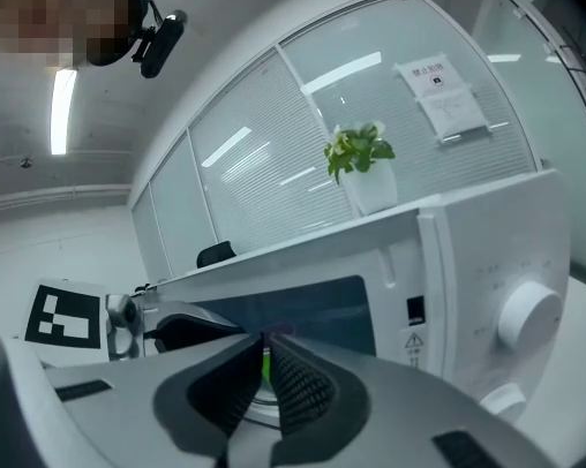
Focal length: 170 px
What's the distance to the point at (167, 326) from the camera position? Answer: roughly 0.129 metres
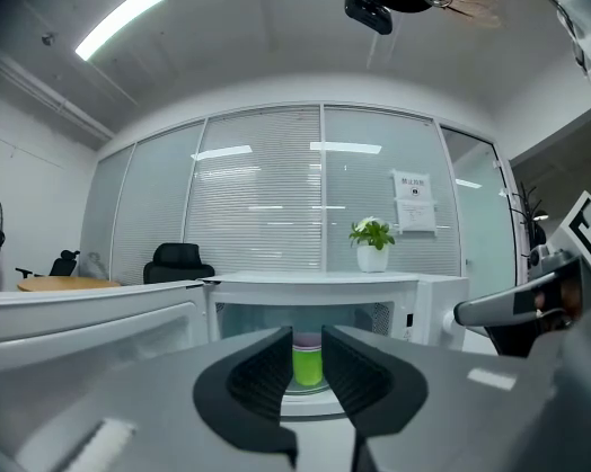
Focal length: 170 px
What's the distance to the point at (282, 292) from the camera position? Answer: roughly 0.234 metres
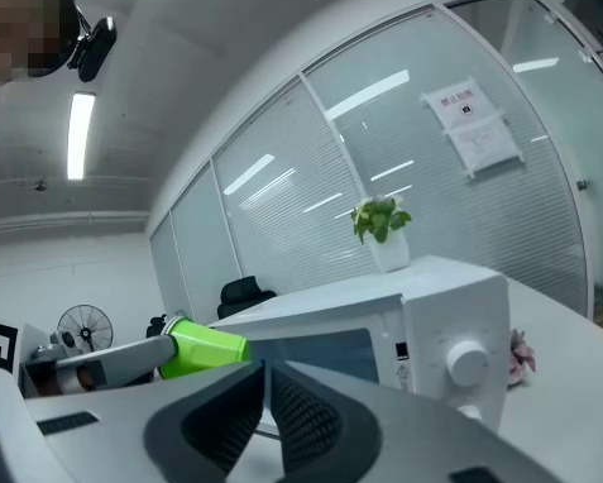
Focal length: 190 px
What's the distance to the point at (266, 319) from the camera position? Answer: roughly 0.256 metres
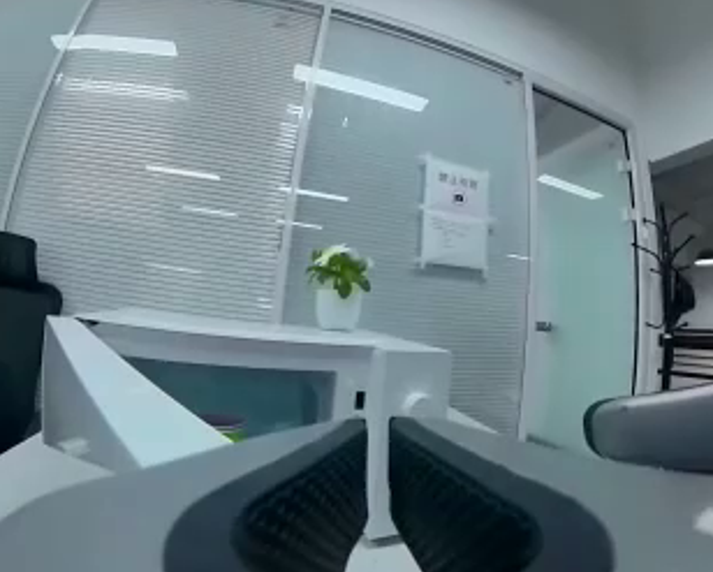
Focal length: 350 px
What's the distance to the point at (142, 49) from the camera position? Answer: roughly 1.119 metres
